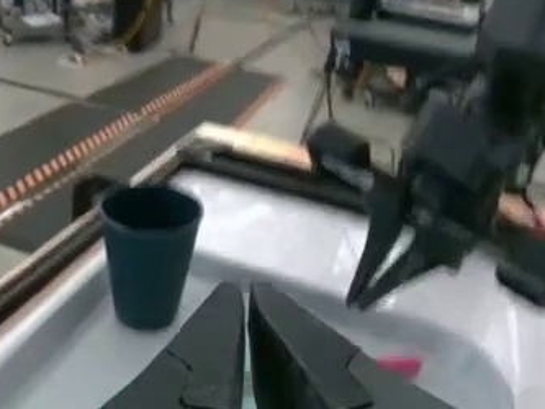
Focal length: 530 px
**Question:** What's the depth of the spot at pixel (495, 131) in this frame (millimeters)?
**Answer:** 356 mm

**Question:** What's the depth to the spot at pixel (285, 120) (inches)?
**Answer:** 132.5 in

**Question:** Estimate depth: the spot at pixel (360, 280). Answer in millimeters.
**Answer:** 373 mm

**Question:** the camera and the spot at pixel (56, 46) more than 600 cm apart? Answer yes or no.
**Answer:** No

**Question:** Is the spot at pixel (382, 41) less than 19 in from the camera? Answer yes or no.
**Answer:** No

